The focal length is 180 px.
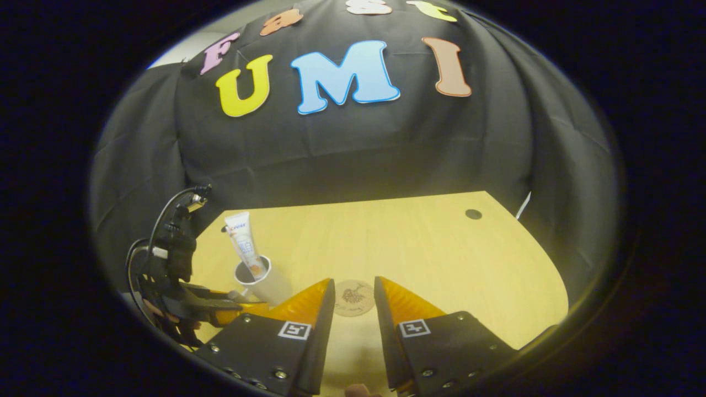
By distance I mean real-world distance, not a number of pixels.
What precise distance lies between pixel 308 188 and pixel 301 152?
0.16 meters

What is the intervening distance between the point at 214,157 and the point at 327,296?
0.89m

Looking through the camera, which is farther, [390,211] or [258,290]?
[390,211]

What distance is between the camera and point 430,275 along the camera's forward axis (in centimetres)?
30.7

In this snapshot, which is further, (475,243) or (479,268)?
(475,243)

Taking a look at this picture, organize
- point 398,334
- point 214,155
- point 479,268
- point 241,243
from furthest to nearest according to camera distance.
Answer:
1. point 214,155
2. point 479,268
3. point 241,243
4. point 398,334

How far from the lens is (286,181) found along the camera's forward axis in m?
0.67

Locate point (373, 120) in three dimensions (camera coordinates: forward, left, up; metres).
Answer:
(0.517, -0.065, 0.307)

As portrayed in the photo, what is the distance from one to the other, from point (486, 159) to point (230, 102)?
3.536 ft

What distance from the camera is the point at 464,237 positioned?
14.75 inches

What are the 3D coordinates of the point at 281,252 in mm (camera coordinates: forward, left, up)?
(424, 192, -148)

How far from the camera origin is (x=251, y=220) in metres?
0.59

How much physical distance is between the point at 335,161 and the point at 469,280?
0.57m

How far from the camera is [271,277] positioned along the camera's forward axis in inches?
9.99

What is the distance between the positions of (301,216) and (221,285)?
1.196 ft

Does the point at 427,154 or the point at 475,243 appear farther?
the point at 427,154

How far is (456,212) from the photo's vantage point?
47.3cm

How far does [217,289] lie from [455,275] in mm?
561

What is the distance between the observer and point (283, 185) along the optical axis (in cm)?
68.3

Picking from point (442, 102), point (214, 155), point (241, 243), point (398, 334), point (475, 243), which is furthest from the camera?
point (214, 155)

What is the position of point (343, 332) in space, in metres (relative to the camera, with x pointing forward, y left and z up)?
(0.224, 0.017, -0.246)

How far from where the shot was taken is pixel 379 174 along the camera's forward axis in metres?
0.61

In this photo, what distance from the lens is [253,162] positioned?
2.110 feet
